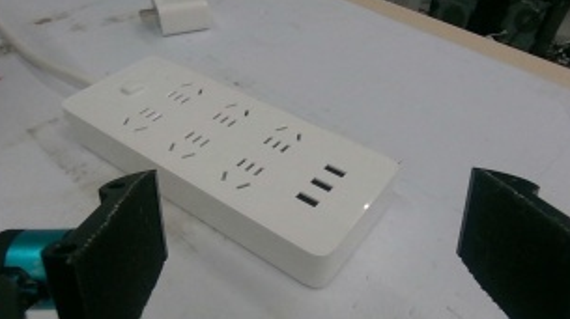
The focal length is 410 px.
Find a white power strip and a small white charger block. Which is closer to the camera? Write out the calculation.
White power strip: pixel (230, 161), depth: about 23.6 cm
Small white charger block: pixel (178, 12), depth: about 39.1 cm
Depths: 23.6 < 39.1
Closer: white power strip
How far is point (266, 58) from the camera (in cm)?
37.5
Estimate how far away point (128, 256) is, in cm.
9.2
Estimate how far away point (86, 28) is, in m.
0.41
